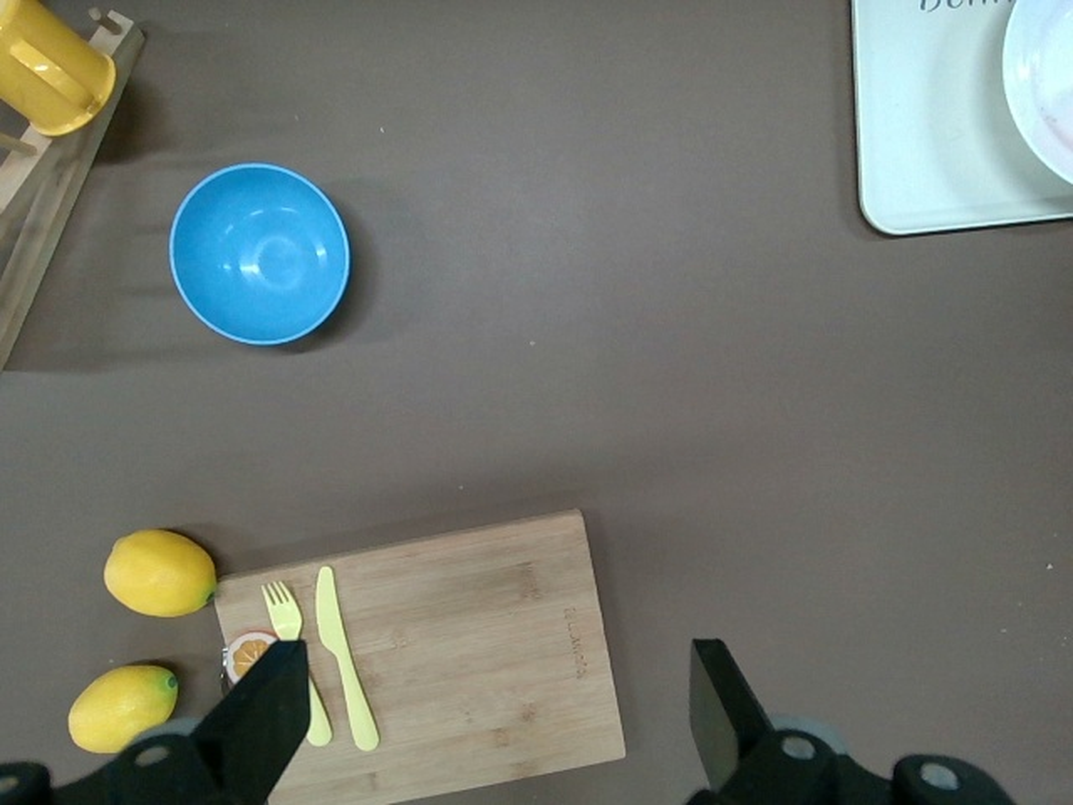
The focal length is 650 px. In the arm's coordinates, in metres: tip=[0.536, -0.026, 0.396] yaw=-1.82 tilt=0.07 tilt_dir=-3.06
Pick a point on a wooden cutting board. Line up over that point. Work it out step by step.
Wooden cutting board: pixel (475, 628)
Spot straight below the gripper: (519, 410)
Error right in the picture ~ -0.043 m
Error up in the picture ~ -0.189 m
Picture right, in the arm's axes = (cos(yaw), sin(yaw)) = (cos(-1.82), sin(-1.82)) = (-0.247, -0.969)
Picture up, in the arm's axes = (-sin(yaw), cos(yaw)) = (0.969, -0.247)
Move = error right * picture right + error up * picture up = -0.043 * (-0.247, -0.969) + (-0.189) * (0.969, -0.247) = (-0.173, 0.088) m
Target = tip + move = (0.536, -0.026) + (-0.173, 0.088) = (0.363, 0.062) m
Length of the move = sqrt((-0.173)**2 + 0.088**2) = 0.194 m
Lined up already (within 0.02 m)? 0.194 >= 0.02, so no
